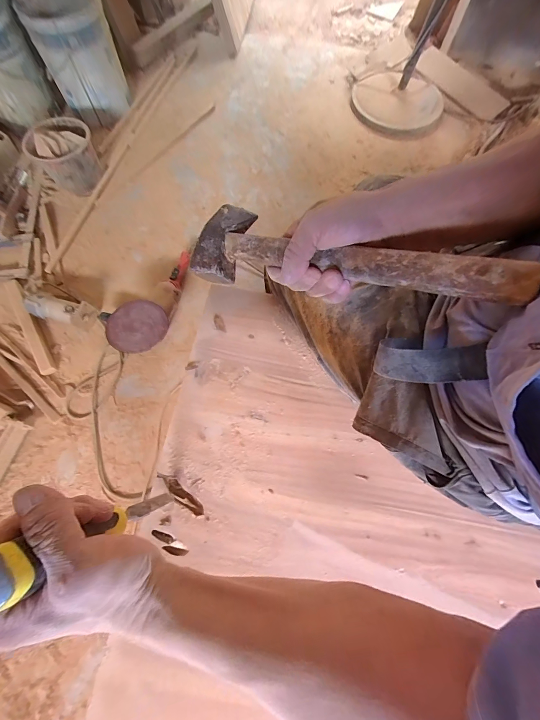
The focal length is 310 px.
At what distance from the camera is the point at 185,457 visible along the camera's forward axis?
0.435 meters

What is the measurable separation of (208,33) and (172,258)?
132.3 cm

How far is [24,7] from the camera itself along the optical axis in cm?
101.8

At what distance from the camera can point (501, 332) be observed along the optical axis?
0.773 ft

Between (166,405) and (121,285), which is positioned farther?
(121,285)

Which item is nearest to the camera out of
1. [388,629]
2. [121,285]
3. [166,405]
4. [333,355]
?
[388,629]

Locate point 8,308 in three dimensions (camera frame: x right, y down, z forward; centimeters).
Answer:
(-89.6, -17.5, 105.1)

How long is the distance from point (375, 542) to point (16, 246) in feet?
4.810

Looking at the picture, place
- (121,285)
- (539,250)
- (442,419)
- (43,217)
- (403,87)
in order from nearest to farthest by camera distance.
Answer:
(539,250) → (442,419) → (121,285) → (43,217) → (403,87)

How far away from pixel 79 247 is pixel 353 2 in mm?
2156

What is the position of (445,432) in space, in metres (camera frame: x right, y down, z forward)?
(0.181, 0.074, 0.316)

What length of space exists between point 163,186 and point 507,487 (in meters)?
1.534

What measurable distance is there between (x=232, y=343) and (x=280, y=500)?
246mm

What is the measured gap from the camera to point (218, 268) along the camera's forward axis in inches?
13.40

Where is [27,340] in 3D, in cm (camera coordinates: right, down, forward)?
(-80.6, -6.5, 101.7)

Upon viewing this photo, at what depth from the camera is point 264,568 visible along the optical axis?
0.389 m

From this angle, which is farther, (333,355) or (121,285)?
(121,285)

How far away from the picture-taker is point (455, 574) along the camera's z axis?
39.7 centimetres

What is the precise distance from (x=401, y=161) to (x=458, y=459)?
4.919 ft

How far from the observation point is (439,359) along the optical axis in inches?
11.03

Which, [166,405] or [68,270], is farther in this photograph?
[68,270]

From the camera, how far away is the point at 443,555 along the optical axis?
404 millimetres

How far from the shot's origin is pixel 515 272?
0.231m
